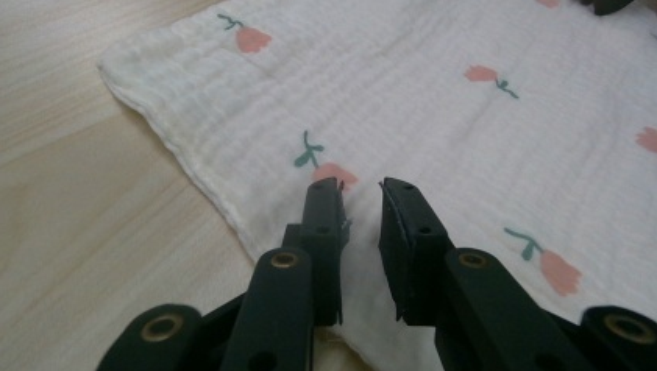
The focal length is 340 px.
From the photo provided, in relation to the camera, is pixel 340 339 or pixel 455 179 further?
pixel 455 179

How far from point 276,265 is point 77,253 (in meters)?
0.074

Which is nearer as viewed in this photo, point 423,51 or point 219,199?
point 219,199

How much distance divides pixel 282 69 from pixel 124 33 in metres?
0.070

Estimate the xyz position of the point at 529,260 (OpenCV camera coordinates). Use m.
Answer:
(0.074, 0.028, 0.124)

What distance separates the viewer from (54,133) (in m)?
0.118

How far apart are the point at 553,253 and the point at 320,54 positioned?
12.8 cm

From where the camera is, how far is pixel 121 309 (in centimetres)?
9.6

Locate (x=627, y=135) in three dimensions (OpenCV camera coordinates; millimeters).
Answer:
(148, -24, 166)

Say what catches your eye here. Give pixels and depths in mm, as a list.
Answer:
- cloth (433, 98): 157 mm

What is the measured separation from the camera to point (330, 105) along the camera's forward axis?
0.475 ft

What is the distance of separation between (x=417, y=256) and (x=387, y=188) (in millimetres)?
27

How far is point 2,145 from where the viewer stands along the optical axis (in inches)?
4.46

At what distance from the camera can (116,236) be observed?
105 mm

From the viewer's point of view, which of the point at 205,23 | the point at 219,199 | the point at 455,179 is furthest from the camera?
the point at 205,23

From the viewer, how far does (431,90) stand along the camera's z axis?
0.160m

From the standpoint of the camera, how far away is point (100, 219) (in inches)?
4.21

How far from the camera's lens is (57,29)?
14.2 cm
